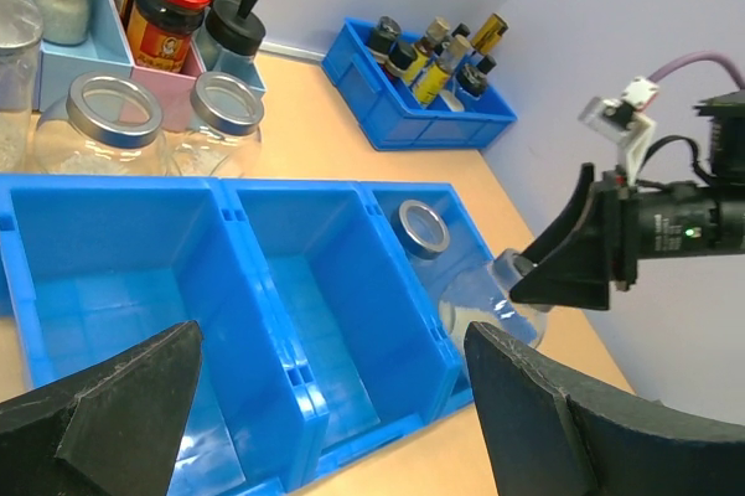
* **the silver lid at pixel x=109, y=108 lateral side vs the fingertips:** left
* **end effector approach distance the silver lid at pixel x=109, y=108:** 25.4 cm
* **the red-capped jar from gripper fingertips:** 42.0 cm
